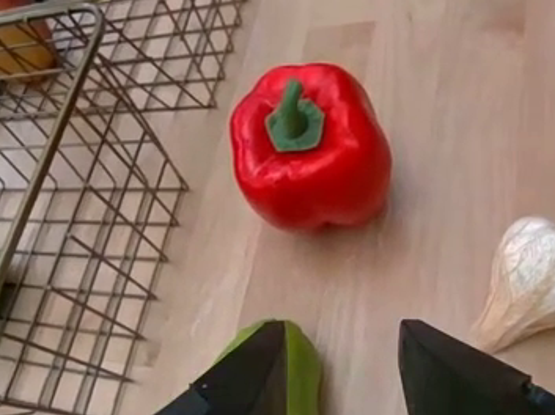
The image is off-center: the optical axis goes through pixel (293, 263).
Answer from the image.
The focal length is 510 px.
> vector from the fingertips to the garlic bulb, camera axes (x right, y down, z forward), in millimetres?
(91, -13, 93)
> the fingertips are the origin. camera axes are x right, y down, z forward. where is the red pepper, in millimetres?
(-2, -72, 122)
